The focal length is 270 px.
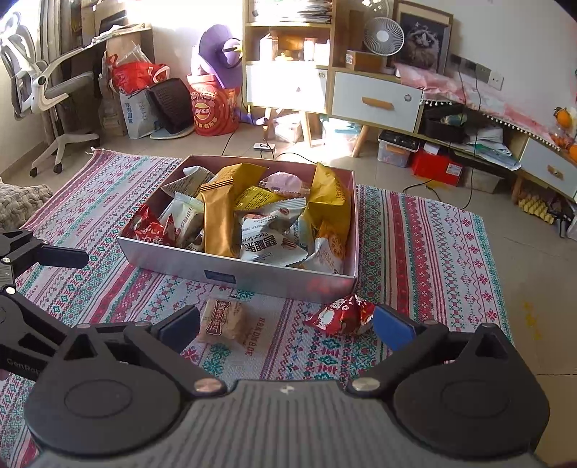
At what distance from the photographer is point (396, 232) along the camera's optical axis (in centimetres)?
33.5

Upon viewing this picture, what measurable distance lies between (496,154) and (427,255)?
98.7 cm

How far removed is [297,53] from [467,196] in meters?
1.012

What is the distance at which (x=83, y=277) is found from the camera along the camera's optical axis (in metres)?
0.266

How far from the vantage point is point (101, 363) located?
0.176 feet

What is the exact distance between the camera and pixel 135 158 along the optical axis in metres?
0.470

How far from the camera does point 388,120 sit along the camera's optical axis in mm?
974

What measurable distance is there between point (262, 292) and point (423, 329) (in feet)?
0.622

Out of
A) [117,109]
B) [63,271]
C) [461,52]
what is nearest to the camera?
[63,271]

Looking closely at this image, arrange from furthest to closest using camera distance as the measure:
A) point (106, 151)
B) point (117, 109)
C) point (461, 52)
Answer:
point (117, 109) > point (461, 52) > point (106, 151)

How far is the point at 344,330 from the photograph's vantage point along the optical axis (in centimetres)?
20.7

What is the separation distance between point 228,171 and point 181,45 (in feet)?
4.905

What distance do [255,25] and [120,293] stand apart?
1.142 m

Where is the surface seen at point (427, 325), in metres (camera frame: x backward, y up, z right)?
(-0.084, -0.029, 0.051)

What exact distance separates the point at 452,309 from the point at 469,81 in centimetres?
114.0

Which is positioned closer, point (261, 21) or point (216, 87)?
point (261, 21)

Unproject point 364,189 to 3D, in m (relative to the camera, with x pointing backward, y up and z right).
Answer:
(-0.403, 0.086, 0.123)

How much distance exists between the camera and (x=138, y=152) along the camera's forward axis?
121.4cm

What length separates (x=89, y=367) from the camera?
0.051 meters

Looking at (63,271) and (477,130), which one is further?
(477,130)

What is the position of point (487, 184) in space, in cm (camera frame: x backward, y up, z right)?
(-100.5, 29.4, 97.2)

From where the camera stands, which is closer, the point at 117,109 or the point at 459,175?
the point at 459,175

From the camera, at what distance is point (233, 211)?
0.277m
